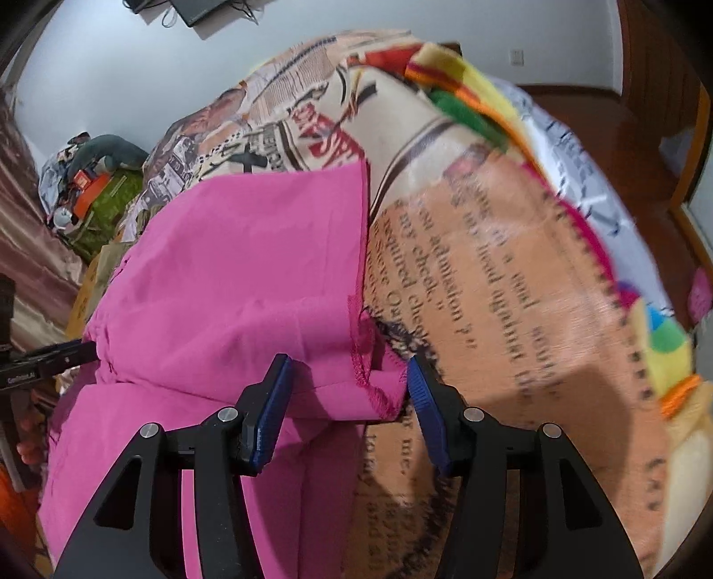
Tell me how far into the scene pixel <548, 121> sits, measured from the camera. No need to be exact. -> 17 cm
Say how much deeper pixel <174, 112> sits than pixel <354, 331>. No need to be exact. -> 88 cm
Estimate depth: pixel <504, 209>. No need to be exact. -> 12 cm
Please identify which of pixel <435, 175> and pixel <272, 499> is nearest the camera. -> pixel <272, 499>
What's the depth to pixel <223, 223>? No need to be exact. -> 18 cm
